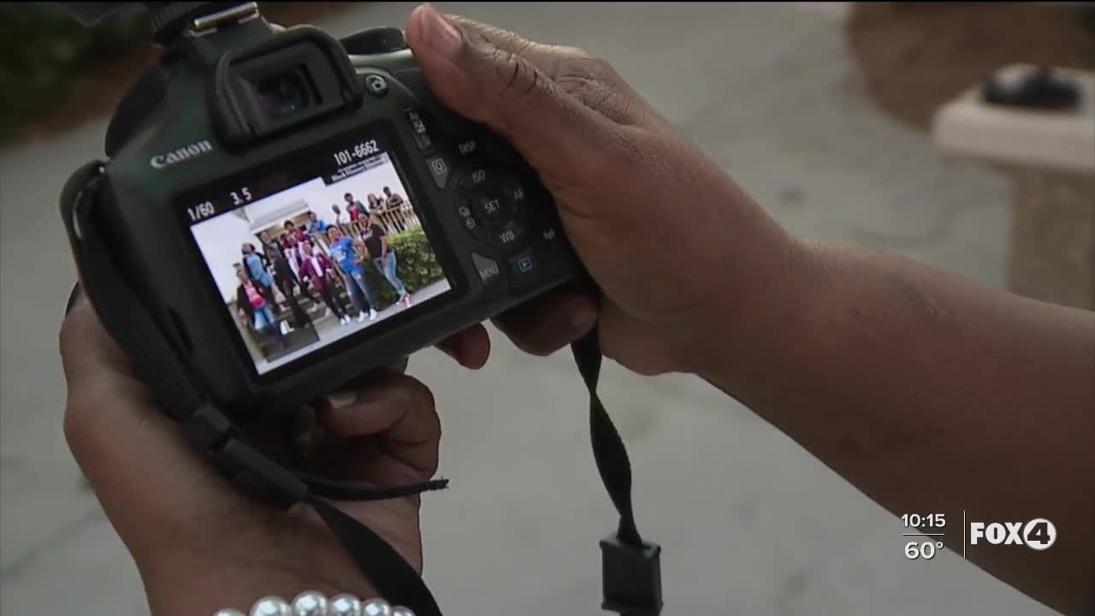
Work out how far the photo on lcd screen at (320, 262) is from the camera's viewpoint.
Looks like 412 mm.
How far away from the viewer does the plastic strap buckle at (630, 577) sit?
It's about 484 mm away.
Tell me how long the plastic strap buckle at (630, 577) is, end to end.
24 mm.
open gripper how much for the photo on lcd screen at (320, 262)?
Roughly 50 mm.
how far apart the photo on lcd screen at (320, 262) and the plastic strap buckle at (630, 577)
It's about 136 mm.
